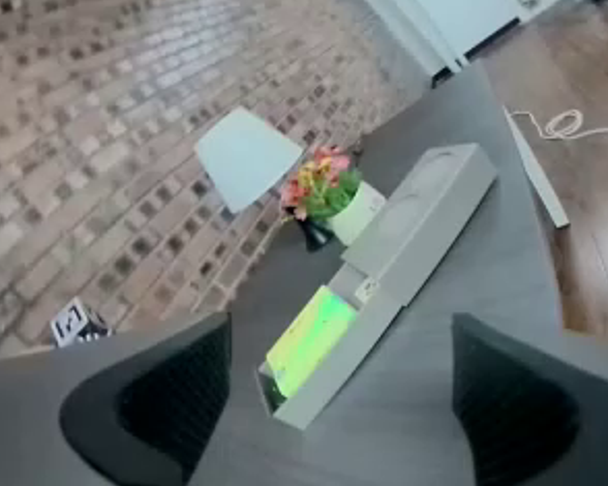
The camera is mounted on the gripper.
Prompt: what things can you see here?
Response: there's a lamp with a pale shade, a pot of colourful flowers, a long grey box with a shiny yellow-green item in it, a cube with black and white markings, a white cord and two dark gripper fingers.

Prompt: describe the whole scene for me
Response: a gripper with two dark fingers is over a dark grey tabletop, facing a long, partly open grey box with a shiny yellow-green item inside. a small lamp and a pot of pink, red and yellow flowers stand behind it. there's a brick-patterned surface on the left and a wooden floor with a white cord on the right.

Prompt: Quick one: depth of the box at (383, 240)? A rough figure will do.
Response: 16 in

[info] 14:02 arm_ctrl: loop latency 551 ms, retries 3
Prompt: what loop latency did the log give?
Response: the log gave a loop latency of 551 ms.

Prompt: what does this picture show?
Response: it shows a gripper's view of a dark table with a partly open grey box, a lamp and a pot of flowers on it.

